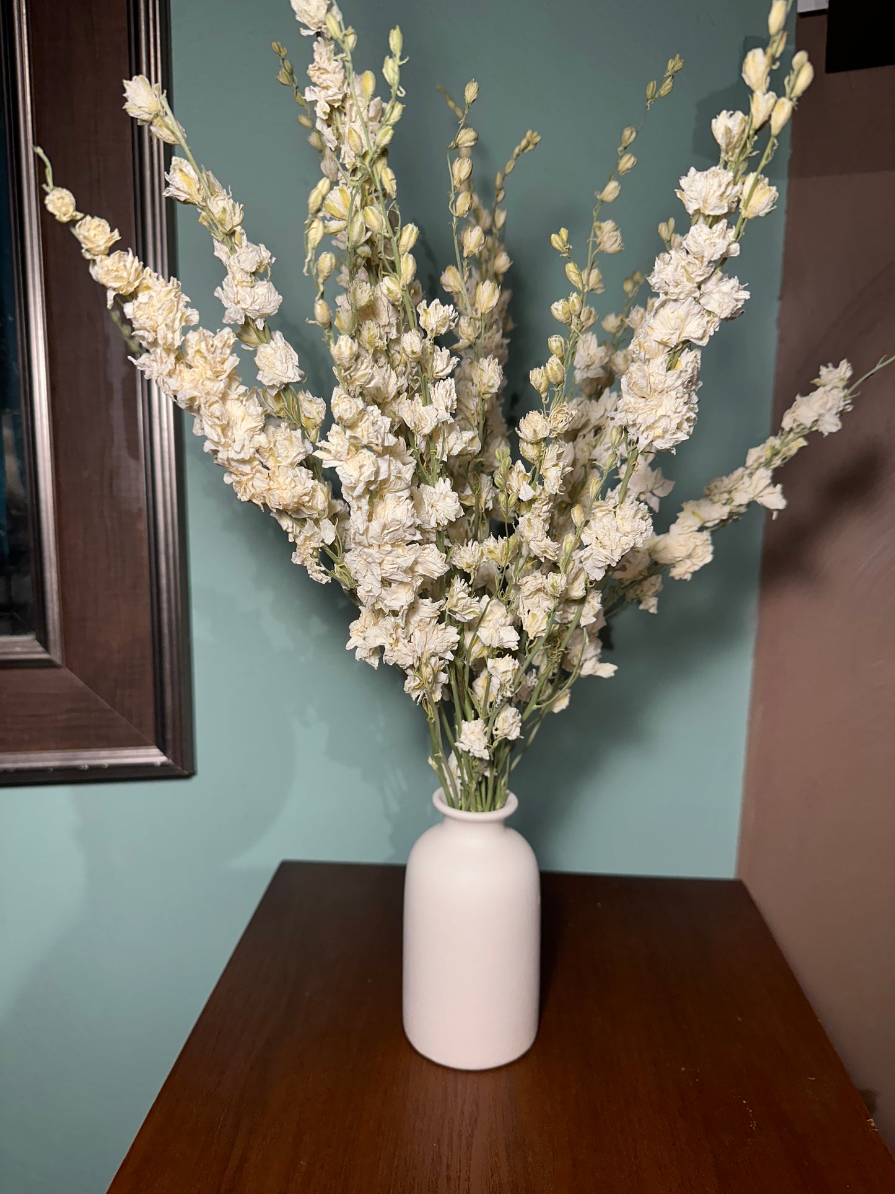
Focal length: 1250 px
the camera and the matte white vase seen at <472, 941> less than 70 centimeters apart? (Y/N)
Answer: N
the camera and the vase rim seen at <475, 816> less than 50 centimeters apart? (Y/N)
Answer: N
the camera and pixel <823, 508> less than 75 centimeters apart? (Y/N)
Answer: N
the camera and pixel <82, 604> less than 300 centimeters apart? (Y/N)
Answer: Y
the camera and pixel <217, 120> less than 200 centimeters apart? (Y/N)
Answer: Y
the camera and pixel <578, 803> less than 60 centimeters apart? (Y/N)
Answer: N
